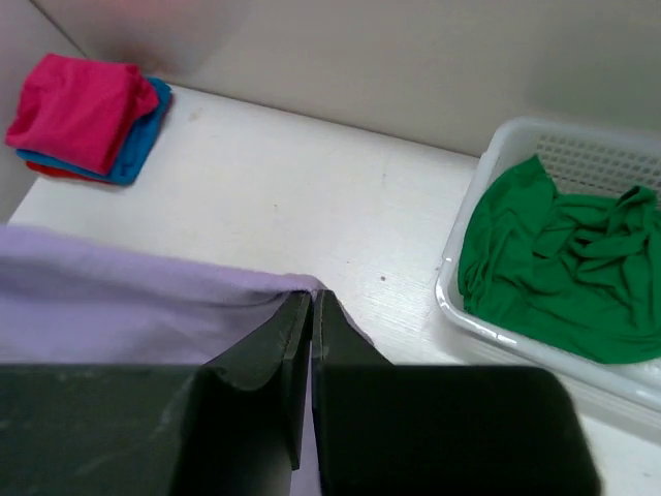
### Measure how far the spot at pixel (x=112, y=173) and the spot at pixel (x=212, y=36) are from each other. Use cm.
29.8cm.

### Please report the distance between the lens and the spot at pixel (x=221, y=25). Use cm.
55.9cm.

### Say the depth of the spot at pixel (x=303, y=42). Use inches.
20.6in.

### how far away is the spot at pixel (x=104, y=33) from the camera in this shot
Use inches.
28.4in.

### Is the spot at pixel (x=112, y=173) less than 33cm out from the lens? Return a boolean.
False

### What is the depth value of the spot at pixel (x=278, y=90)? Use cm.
65.6cm.

